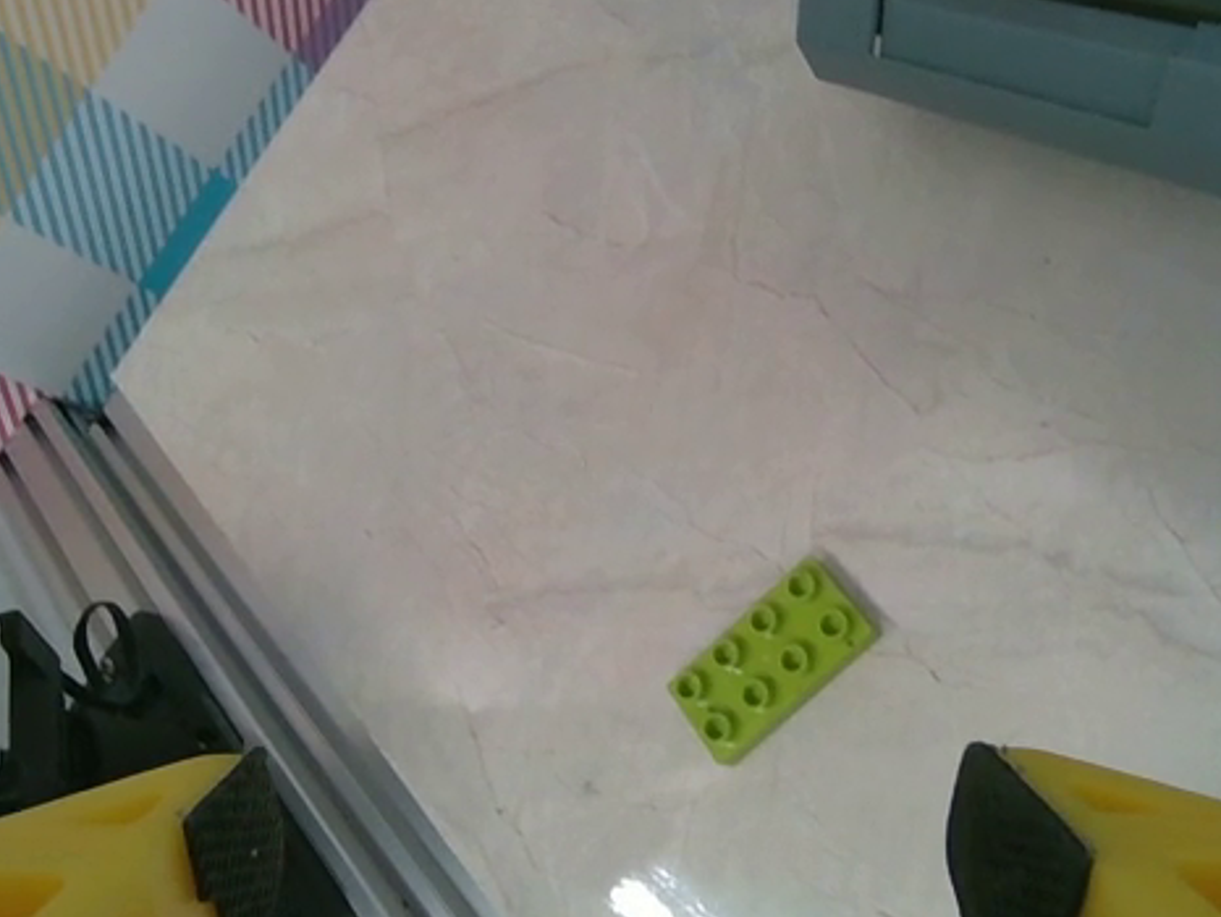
If I stand where the camera is, which way do I move my hand to go from the aluminium rail near (268,677) to the flat lime green lego near (774,661), left or right?
[A] right
[B] left

A

Which has fewer pixel columns between it and the image's left edge: the flat lime green lego near (774,661) or the aluminium rail near (268,677)?
[A] the flat lime green lego
[B] the aluminium rail

B

